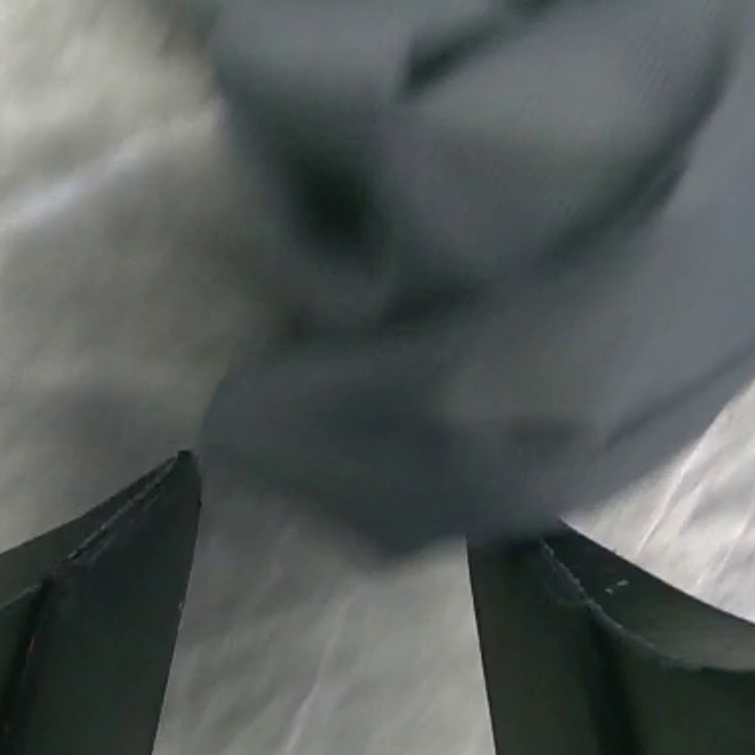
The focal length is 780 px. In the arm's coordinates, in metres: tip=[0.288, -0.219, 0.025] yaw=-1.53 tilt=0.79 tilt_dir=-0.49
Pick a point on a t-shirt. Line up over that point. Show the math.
T-shirt: at (482, 180)
Going straight down, the gripper lands at: (327, 477)
Gap right in the picture ≈ 0.023 m
Gap up in the picture ≈ 0.055 m
Picture right, in the arm's axes = (cos(yaw), sin(yaw)) = (cos(-1.53), sin(-1.53)) = (0.041, -0.999)
Picture up, in the arm's axes = (-sin(yaw), cos(yaw)) = (0.999, 0.041)
Move = gap right × picture right + gap up × picture up = 0.023 × (0.041, -0.999) + 0.055 × (0.999, 0.041) = (0.056, -0.021) m
Target = tip + move = (0.288, -0.219) + (0.056, -0.021) = (0.344, -0.240) m
Distance to move = √(0.056² + (-0.021)²) = 0.060 m
Lined up before the move (within 0.02 m)? 0.060 ≥ 0.02, so no
